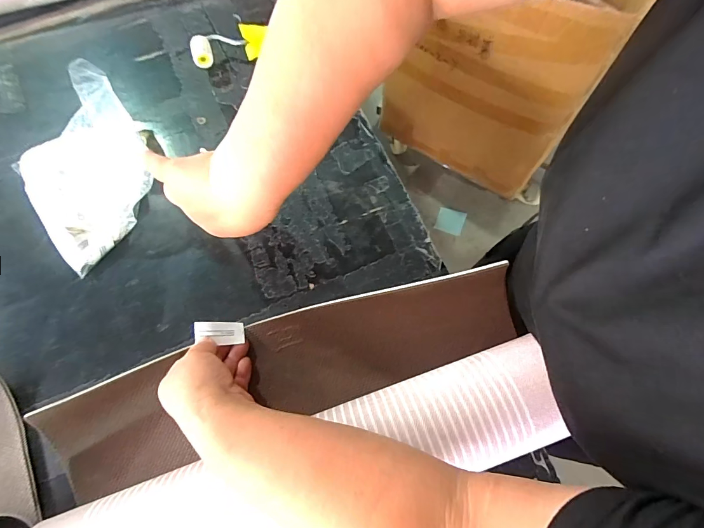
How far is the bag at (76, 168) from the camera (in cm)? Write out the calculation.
Edges: (78, 58), (82, 277)
True size: about 26.0 cm
Size in pixels = sqrt((82 - 78)^2 + (277 - 58)^2) = 219 px
Focal length: about 360 px
Depth = focal length * true size / size in pixels = 360 * 26.0 / 219 = 42.7 cm
